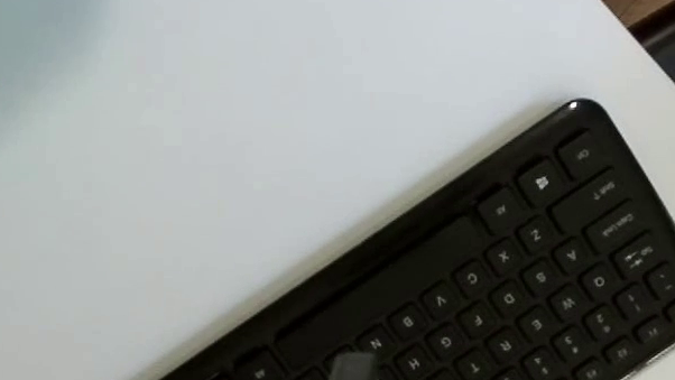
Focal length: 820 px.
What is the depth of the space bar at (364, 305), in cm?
39.4
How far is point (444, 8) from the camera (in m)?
0.383
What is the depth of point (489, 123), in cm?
39.9
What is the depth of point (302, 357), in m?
0.394
